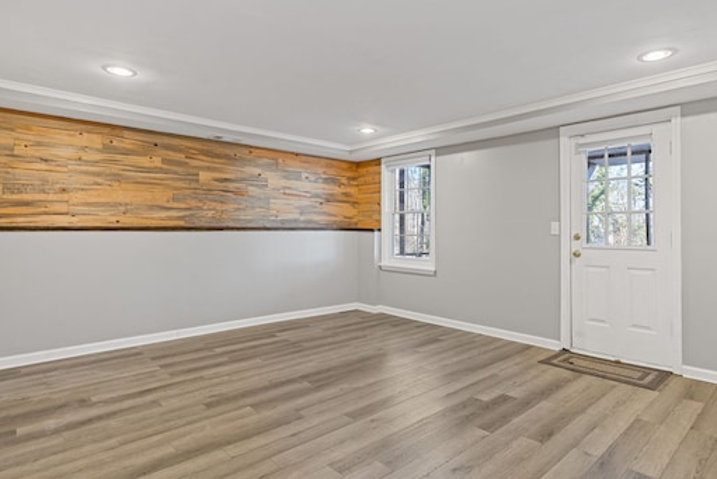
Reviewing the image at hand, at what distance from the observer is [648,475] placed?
83.0 inches

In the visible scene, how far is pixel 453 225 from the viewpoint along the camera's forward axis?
17.4 ft

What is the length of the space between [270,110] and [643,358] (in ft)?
13.5

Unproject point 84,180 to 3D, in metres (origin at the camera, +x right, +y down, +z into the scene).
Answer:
(-2.63, -0.57, 4.33)

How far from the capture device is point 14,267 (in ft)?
13.1

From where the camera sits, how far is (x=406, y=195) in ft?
20.4

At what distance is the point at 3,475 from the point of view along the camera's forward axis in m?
2.23

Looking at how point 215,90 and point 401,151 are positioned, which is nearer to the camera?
point 215,90

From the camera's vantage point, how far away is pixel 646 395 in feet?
10.2

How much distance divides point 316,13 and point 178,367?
10.1 feet

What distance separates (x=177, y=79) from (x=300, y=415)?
8.71ft

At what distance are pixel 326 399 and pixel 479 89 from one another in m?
2.70

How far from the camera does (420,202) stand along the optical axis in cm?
600

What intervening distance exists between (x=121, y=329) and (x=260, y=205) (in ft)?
6.71

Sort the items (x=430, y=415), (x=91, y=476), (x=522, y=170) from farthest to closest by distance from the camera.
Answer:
(x=522, y=170)
(x=430, y=415)
(x=91, y=476)

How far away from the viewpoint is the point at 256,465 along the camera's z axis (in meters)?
2.28

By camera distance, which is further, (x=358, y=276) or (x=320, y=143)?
(x=358, y=276)

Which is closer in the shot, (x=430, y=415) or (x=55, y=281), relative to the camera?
(x=430, y=415)

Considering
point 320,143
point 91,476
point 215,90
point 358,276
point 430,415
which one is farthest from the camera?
point 358,276

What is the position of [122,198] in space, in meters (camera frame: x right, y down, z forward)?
(-2.38, -0.42, 4.53)

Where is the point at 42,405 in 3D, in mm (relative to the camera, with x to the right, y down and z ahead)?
(-2143, 1126, 3096)

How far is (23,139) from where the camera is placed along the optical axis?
4005mm

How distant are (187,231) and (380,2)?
3.59 meters
